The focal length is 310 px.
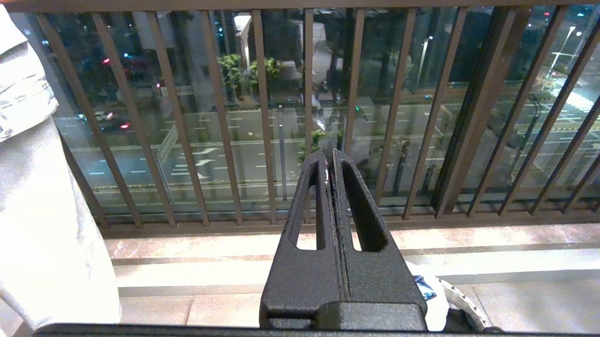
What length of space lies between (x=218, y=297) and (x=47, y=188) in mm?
878

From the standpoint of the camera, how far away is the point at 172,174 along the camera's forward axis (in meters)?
1.012

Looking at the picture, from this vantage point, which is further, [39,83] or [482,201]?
[482,201]

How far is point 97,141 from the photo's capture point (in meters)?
0.924

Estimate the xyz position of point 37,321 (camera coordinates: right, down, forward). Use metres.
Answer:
(-0.454, 0.262, 0.539)

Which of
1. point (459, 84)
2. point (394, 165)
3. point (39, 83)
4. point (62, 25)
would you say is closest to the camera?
point (39, 83)

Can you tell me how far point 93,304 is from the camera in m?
0.607

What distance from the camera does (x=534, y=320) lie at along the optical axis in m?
1.173

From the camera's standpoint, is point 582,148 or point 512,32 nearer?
point 512,32

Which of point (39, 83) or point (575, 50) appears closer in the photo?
point (39, 83)

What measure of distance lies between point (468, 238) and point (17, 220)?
4.160 ft

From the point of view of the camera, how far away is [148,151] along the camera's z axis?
3.070 ft

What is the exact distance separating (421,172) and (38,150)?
1.000 metres

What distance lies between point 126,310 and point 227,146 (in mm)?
794

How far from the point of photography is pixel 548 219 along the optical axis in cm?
115.9

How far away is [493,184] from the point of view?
1.102 m

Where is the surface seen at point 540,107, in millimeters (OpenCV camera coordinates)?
(722, -191, 906)

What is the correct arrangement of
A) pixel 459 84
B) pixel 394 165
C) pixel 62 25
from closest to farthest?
pixel 62 25 < pixel 459 84 < pixel 394 165

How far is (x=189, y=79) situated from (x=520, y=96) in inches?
36.37

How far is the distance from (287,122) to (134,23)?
444mm

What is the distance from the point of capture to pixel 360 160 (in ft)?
3.308

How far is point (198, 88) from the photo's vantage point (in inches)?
32.58

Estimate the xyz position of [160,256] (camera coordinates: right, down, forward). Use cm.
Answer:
(-48.3, 29.9, 107.9)
